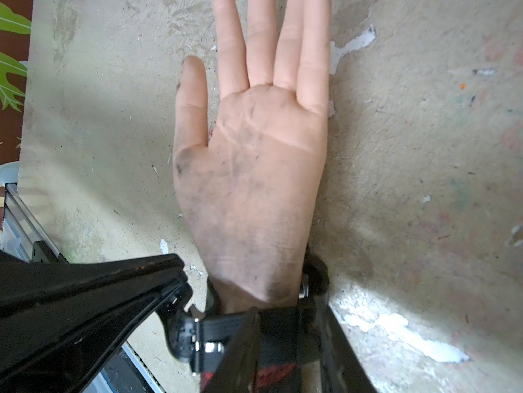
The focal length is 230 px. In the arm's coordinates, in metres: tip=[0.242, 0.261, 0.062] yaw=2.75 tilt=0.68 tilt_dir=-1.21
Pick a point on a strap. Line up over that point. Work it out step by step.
Strap: at (276, 334)
Where the gripper would land: (295, 311)
Error right in the picture ≈ -0.007 m
Error up in the picture ≈ -0.009 m
Picture right, in the arm's axes = (cos(yaw), sin(yaw)) = (cos(2.75), sin(2.75)) = (-0.924, 0.382)
Picture up, in the arm's axes = (-sin(yaw), cos(yaw)) = (-0.382, -0.924)
Move = error right × picture right + error up × picture up = -0.007 × (-0.924, 0.382) + (-0.009) × (-0.382, -0.924) = (0.010, 0.006) m
Goal = tip + move = (0.242, 0.261) + (0.010, 0.006) = (0.252, 0.267) m
Distance to move = √(0.010² + 0.006²) = 0.012 m
Lined up to begin with (within 0.02 m)? 0.012 < 0.02, so yes
